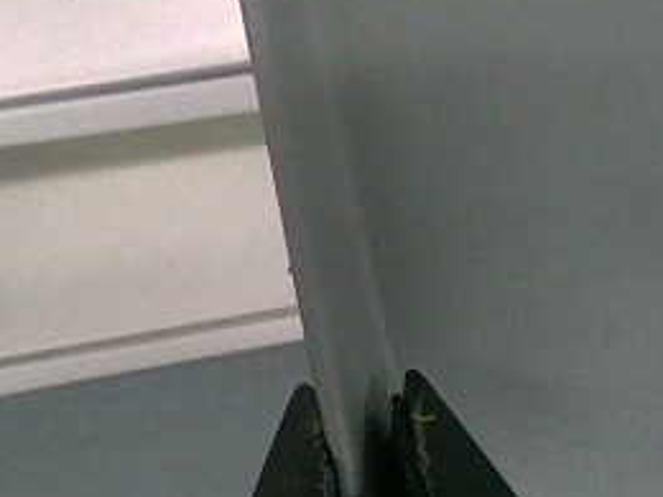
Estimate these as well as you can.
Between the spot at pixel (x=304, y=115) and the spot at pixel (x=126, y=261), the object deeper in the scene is the spot at pixel (x=126, y=261).
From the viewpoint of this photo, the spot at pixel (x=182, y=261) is 31.2 inches away.
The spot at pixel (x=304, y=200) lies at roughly 4.0 inches from the camera.
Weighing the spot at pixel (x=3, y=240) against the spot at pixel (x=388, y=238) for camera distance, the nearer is the spot at pixel (x=388, y=238).
